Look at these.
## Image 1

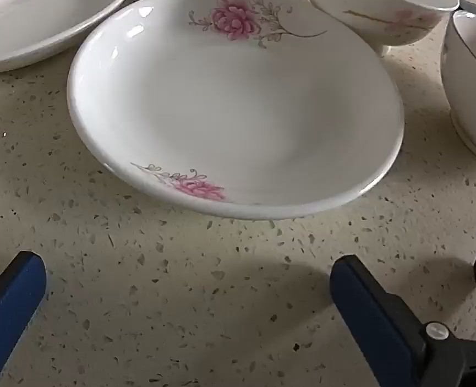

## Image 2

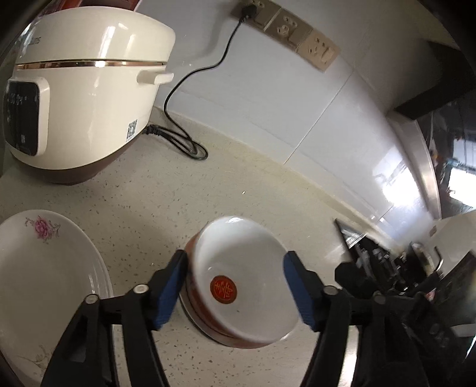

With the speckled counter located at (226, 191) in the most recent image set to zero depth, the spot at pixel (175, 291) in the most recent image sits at -25.3 cm.
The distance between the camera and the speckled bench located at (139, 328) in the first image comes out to 10.9 cm.
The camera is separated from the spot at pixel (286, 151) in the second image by 46.0 cm.
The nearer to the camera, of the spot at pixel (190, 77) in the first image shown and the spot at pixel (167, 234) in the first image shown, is the spot at pixel (167, 234) in the first image shown.
